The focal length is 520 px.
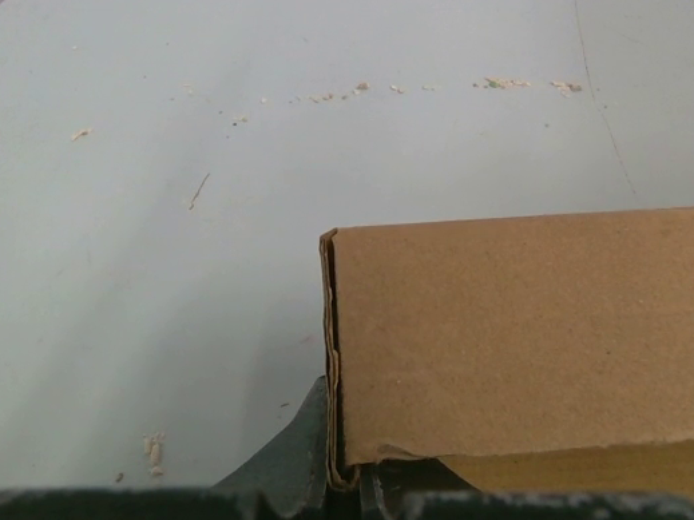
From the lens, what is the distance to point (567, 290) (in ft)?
0.323

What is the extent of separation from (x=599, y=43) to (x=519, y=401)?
0.282 meters

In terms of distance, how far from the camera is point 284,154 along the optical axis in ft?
0.830

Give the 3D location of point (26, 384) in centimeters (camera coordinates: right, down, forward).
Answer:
(-11.5, 4.5, 18.5)

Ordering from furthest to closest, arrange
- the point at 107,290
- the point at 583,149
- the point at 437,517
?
1. the point at 583,149
2. the point at 107,290
3. the point at 437,517

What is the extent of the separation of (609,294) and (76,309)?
18.9cm

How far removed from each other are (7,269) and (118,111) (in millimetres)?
104

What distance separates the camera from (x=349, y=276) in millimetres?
105

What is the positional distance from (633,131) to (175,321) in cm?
22.9

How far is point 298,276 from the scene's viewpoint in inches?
8.25

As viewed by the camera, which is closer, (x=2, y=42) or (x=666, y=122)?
(x=666, y=122)

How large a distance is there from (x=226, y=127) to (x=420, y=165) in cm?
10.0

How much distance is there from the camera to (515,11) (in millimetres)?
323

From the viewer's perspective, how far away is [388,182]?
0.239 metres

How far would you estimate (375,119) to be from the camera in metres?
0.266

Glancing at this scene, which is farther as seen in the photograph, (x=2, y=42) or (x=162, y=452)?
(x=2, y=42)

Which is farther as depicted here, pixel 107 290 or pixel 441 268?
pixel 107 290

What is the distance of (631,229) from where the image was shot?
108 millimetres

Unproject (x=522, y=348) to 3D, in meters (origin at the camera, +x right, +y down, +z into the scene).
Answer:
(0.031, 0.016, 0.093)

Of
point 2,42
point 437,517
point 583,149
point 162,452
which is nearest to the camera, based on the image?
point 437,517

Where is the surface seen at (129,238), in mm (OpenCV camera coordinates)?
(-93, -9, 225)

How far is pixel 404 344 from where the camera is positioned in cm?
9.5

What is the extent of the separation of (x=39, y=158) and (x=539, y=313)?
0.834 ft
